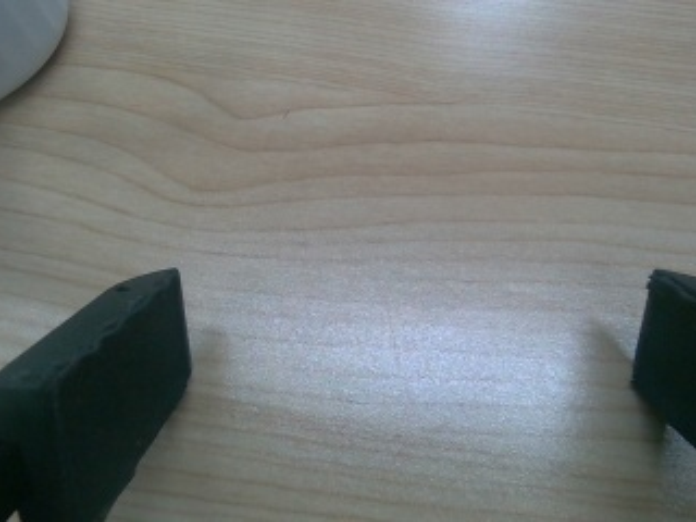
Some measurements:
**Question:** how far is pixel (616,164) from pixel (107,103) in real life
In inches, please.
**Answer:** 5.6 in.

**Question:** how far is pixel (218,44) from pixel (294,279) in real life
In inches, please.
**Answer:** 3.3 in.

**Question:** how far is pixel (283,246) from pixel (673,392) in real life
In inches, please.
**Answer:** 3.3 in.

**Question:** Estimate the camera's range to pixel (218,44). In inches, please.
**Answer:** 5.7 in.

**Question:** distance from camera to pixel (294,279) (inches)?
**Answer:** 4.4 in.

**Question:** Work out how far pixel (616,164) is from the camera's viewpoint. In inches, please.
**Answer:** 4.8 in.

